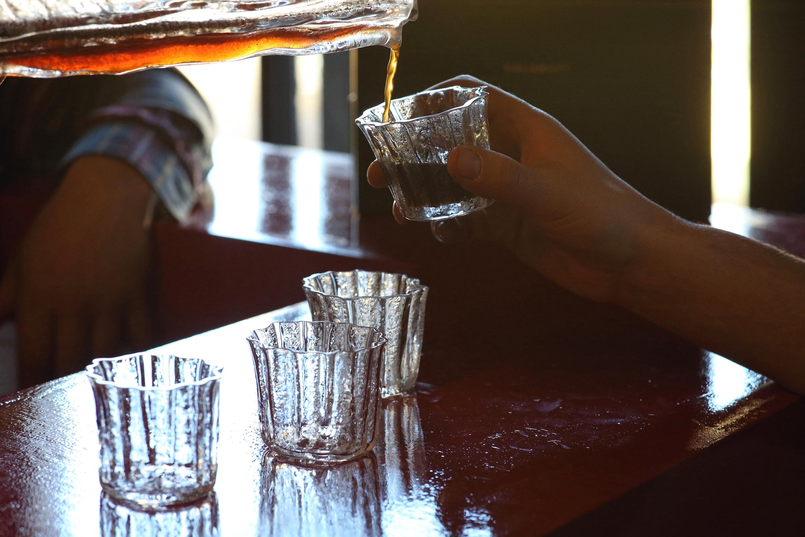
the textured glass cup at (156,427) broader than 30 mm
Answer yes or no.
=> Yes
